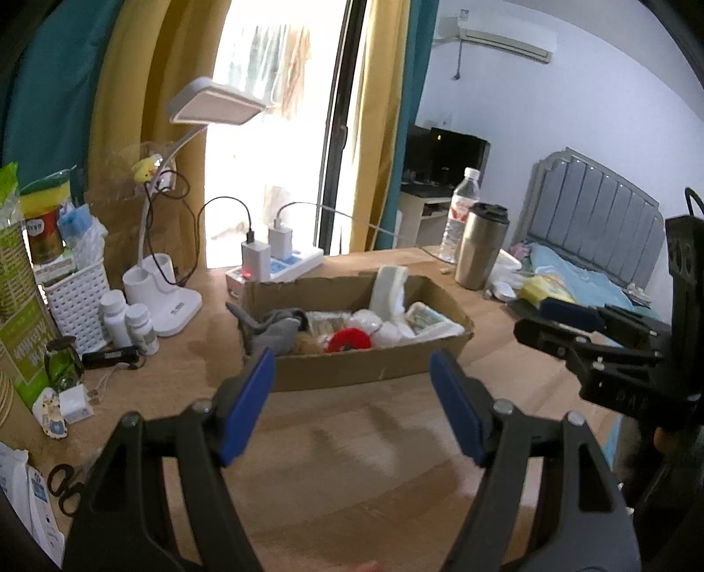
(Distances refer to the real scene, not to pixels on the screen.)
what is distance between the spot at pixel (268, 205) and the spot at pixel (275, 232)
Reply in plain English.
Close to 1619 mm.
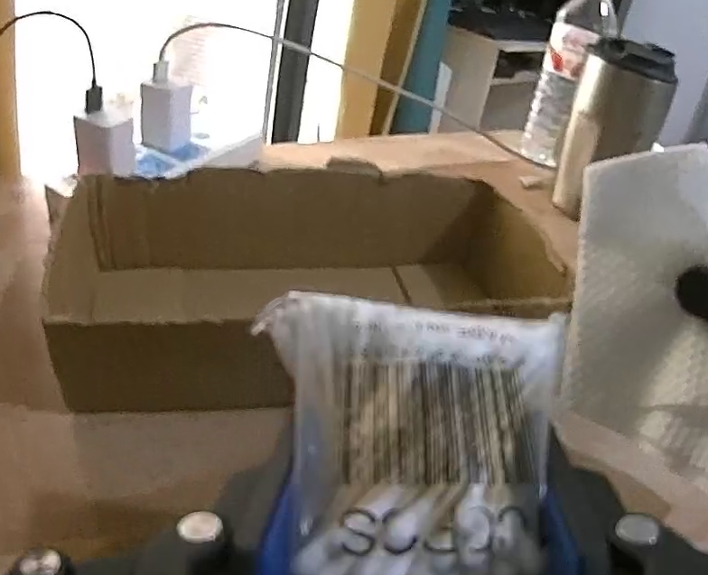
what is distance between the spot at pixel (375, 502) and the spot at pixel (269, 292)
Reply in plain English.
Close to 252 mm.
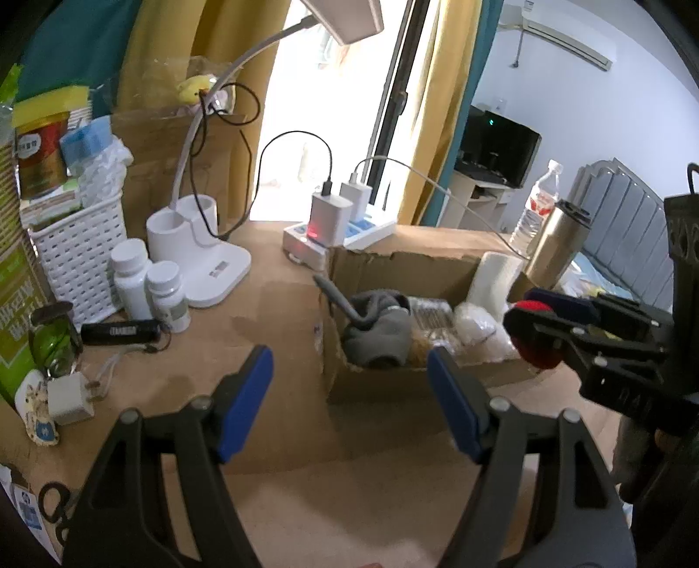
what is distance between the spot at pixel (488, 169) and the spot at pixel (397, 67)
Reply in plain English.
Close to 1023 mm.
